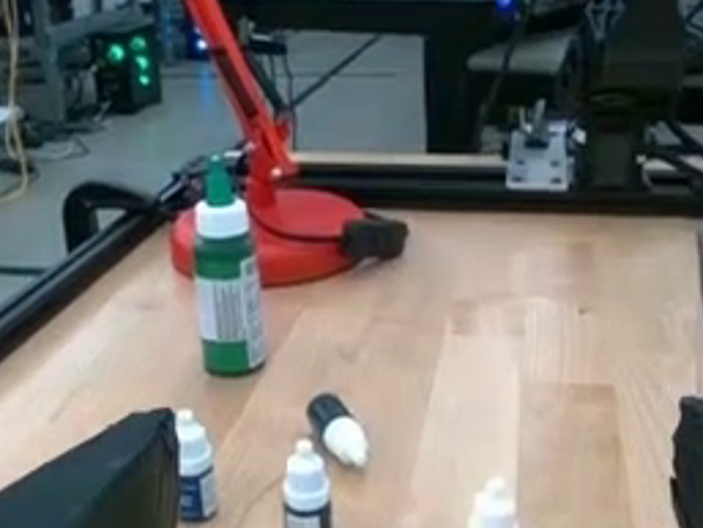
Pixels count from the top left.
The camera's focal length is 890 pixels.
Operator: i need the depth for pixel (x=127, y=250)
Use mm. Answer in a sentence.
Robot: From the lens, pixel (x=127, y=250) is about 668mm away.
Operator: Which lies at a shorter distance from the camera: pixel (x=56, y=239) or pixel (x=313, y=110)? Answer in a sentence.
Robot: Between pixel (x=313, y=110) and pixel (x=56, y=239), the nearer to the camera turns out to be pixel (x=56, y=239).
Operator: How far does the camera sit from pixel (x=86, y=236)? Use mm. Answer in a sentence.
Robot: Seen from the camera, pixel (x=86, y=236) lies at a depth of 717mm.
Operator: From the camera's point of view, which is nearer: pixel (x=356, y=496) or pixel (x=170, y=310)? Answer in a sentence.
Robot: Looking at pixel (x=356, y=496) and pixel (x=170, y=310), what sits nearer the lens is pixel (x=356, y=496).
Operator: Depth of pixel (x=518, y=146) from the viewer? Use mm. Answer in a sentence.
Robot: From the viewpoint of this photo, pixel (x=518, y=146) is 756mm away.
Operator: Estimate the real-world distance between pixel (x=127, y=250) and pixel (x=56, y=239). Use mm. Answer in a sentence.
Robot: The segment joining pixel (x=127, y=250) and pixel (x=56, y=239) has a length of 2471mm.
